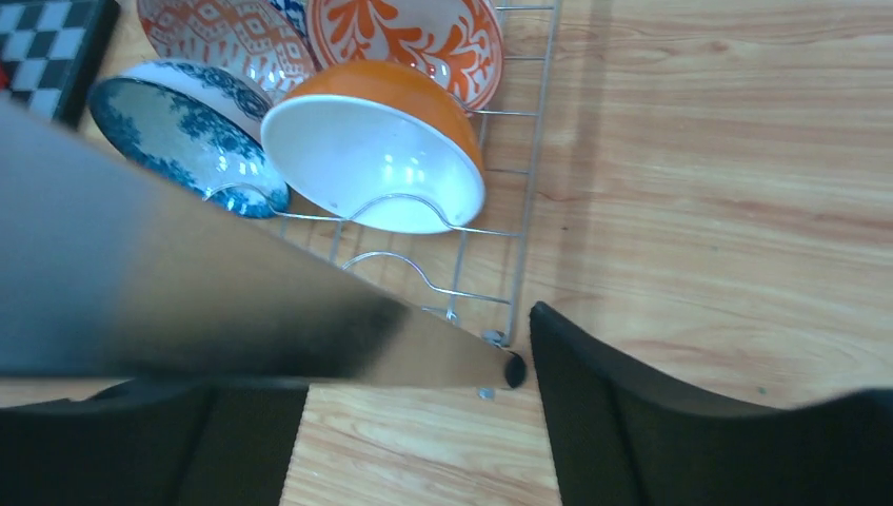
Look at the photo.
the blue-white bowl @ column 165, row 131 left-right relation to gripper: Left
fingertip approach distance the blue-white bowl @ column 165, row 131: 17 cm
